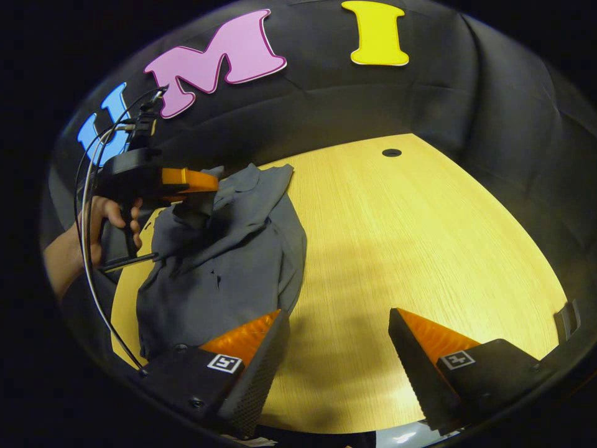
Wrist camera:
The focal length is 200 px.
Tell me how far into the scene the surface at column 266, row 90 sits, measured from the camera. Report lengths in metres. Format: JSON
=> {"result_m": 0.40}
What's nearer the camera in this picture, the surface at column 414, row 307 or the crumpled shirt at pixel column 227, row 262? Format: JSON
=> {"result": "surface at column 414, row 307"}
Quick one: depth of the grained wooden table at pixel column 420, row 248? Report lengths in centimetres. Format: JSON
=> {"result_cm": 25}
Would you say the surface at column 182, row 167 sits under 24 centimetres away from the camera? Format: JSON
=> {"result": false}
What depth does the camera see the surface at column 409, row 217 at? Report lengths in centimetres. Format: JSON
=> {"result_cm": 30}
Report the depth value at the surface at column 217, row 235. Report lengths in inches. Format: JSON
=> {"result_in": 16}
